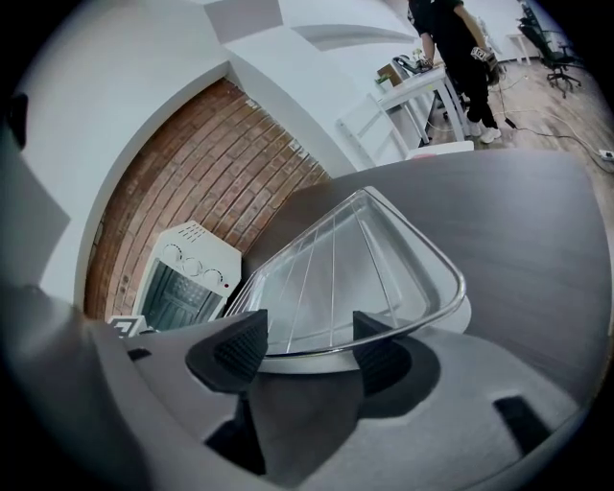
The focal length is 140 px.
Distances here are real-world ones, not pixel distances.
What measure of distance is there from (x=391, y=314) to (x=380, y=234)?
0.301ft

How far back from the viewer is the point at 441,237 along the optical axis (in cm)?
11.0

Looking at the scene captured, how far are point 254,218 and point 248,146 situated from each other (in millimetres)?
343

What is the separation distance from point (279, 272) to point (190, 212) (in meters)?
0.54

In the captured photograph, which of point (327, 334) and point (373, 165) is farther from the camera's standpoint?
point (373, 165)

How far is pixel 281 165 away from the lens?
2.167ft

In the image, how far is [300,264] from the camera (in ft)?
0.85

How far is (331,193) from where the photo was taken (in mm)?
350

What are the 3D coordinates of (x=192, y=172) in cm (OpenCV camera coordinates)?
(-50.2, -29.7, 48.7)

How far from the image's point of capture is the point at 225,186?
56.7 centimetres

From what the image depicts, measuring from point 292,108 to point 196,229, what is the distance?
24.65 inches

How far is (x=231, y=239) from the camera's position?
61.7 cm

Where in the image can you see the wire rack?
(336, 273)

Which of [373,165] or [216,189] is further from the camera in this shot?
[373,165]

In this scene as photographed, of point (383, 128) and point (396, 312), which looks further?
point (383, 128)

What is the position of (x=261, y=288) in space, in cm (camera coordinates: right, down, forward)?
(-10.6, 10.4, 30.4)

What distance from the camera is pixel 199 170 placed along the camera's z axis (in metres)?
0.50

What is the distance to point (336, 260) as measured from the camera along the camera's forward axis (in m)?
0.20
